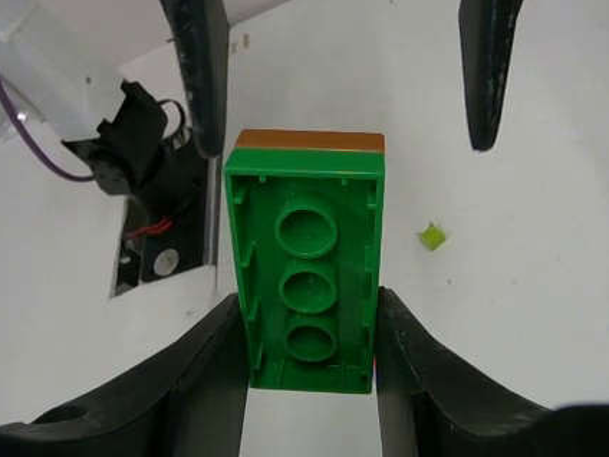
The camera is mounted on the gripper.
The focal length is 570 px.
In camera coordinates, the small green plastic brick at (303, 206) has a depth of 11.5 centimetres.
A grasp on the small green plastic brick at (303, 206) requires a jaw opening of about 3.1 centimetres.
